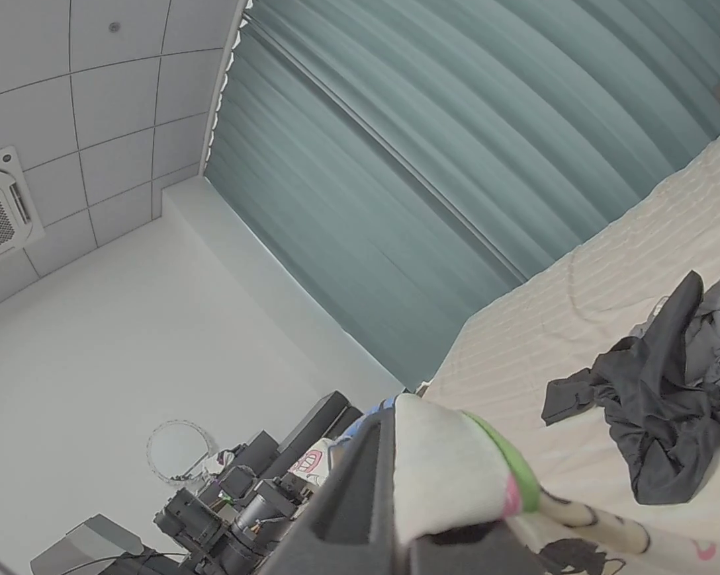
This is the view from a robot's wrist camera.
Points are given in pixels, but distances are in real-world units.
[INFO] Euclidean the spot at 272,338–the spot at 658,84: 312 cm
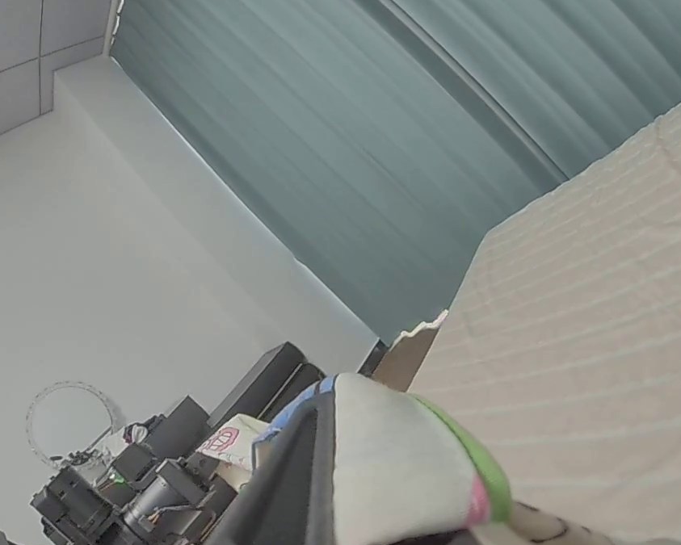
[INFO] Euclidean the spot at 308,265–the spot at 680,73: 225 cm
